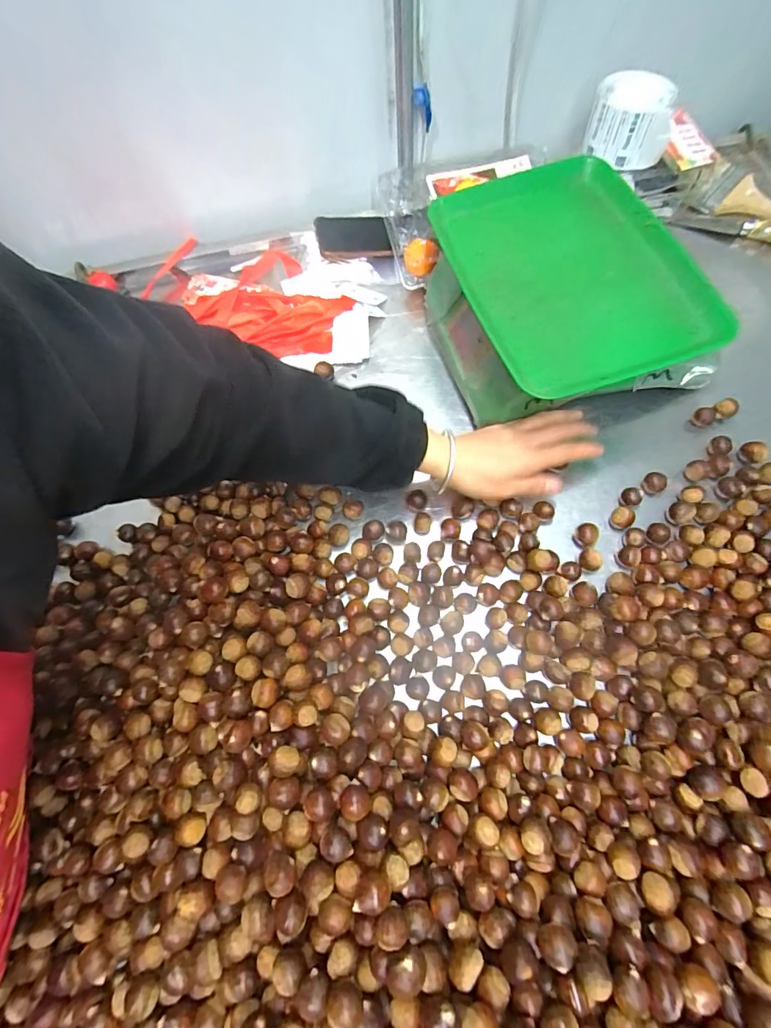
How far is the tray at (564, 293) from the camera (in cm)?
45.7
